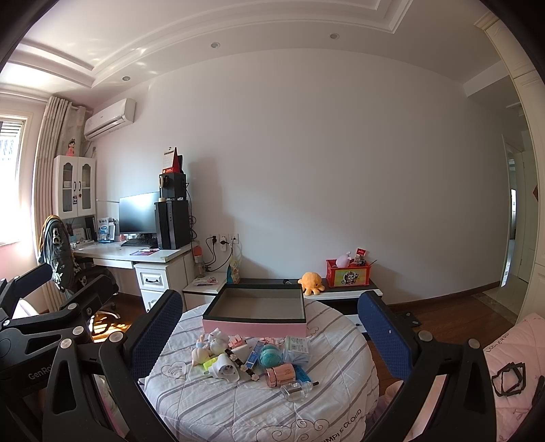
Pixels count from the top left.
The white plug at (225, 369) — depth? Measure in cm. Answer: 37.0 cm
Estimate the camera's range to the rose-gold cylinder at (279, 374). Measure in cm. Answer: 33.4 cm
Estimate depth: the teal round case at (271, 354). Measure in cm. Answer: 37.7 cm
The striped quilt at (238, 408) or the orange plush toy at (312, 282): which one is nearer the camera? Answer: the striped quilt
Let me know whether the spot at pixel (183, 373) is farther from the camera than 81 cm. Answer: no
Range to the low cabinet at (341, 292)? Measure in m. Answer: 1.407 m
